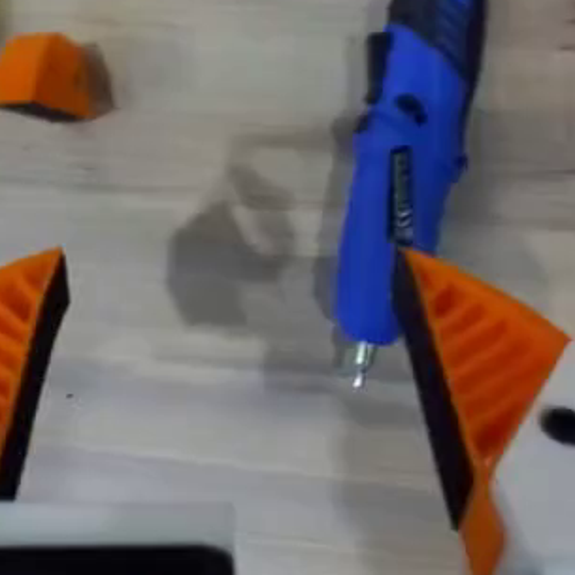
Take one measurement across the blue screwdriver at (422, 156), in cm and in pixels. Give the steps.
Real size ≈ 5.3 cm
Endpoints: (355, 147), (465, 162)
Apparent size = √((465 − 355)² + (162 − 147)²) = 111 px
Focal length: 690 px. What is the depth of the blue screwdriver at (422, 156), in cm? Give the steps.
Depth = focal length × real size ÷ apparent size = 690 × 5.3 ÷ 111 = 32.9 cm
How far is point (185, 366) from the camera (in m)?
0.381
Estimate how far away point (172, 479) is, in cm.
38.8
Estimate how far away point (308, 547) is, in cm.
38.5
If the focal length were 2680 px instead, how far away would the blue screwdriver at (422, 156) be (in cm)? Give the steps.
Depth = focal length × real size ÷ apparent size = 2680 × 5.3 ÷ 111 = 128.0 cm
